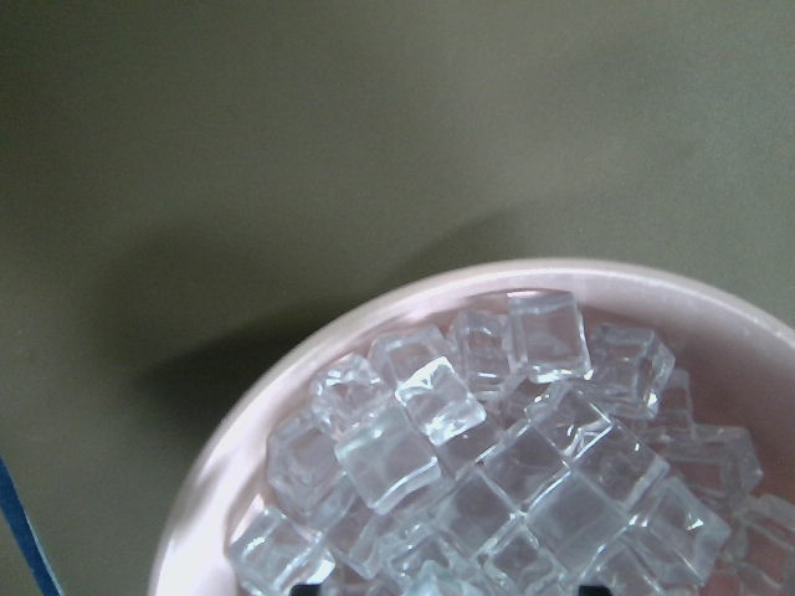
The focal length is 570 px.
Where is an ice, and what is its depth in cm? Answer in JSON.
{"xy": [550, 350], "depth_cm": 17.8}
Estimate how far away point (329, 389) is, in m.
0.18
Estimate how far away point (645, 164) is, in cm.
22.9
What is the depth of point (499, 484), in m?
0.18
